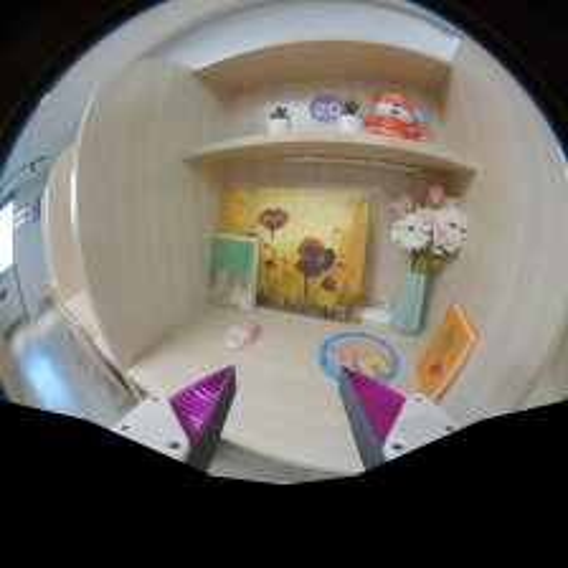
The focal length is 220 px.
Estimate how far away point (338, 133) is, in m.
0.362
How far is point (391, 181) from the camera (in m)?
0.567
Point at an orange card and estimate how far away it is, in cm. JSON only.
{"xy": [447, 351], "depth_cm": 34.2}
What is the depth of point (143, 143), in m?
0.364
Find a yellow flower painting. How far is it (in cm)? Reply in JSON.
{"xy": [292, 247], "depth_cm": 67.7}
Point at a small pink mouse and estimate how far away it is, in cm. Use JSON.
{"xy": [244, 333], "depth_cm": 56.6}
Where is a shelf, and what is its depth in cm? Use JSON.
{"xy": [330, 148], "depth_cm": 45.3}
